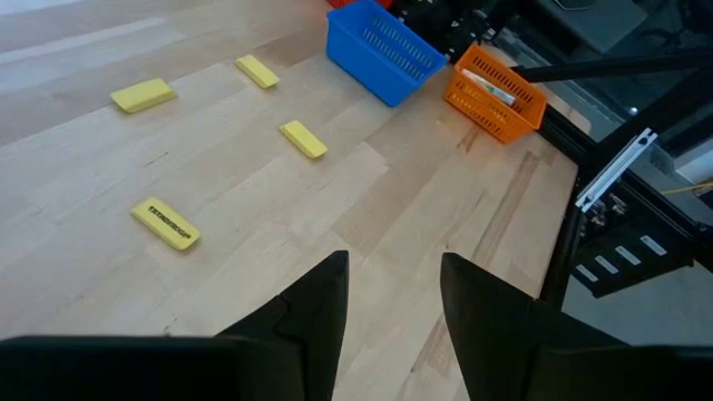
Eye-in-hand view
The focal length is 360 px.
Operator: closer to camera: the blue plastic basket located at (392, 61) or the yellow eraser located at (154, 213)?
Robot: The yellow eraser.
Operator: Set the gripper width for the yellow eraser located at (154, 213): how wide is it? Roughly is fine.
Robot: Approx. 23 mm.
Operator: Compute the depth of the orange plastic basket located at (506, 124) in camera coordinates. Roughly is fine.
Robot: Approx. 550 mm.
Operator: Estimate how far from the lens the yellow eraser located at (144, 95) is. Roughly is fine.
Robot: Approx. 360 mm.
